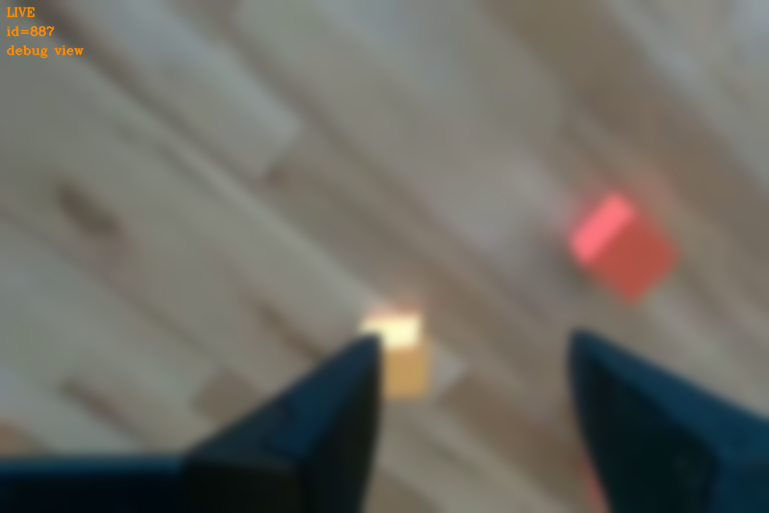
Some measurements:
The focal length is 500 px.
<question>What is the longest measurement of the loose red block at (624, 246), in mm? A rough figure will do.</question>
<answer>42</answer>
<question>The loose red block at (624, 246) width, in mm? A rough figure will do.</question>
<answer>30</answer>
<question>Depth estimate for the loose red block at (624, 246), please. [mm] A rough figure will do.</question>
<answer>209</answer>
